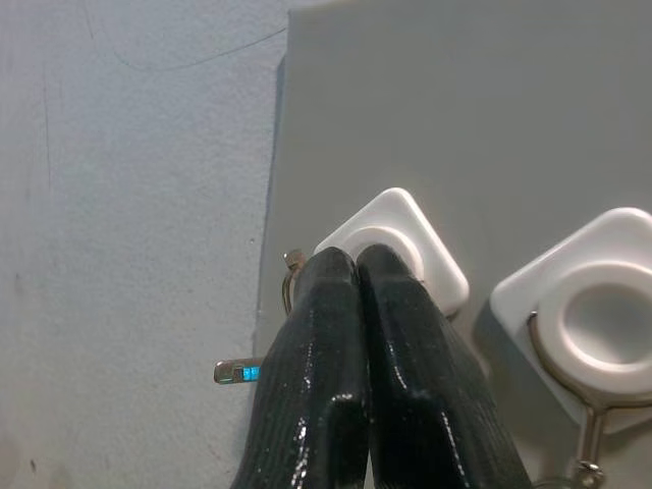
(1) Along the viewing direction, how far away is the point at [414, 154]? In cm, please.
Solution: Roughly 12.7 centimeters.
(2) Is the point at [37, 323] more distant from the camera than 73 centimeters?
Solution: no
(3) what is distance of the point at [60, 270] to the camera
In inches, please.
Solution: It's about 10.9 inches away.
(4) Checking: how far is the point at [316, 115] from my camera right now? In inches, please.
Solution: 6.1 inches or so.
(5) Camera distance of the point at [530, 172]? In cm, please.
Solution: 10.8 centimeters or so.
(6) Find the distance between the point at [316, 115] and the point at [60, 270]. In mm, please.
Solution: I get 224 millimeters.
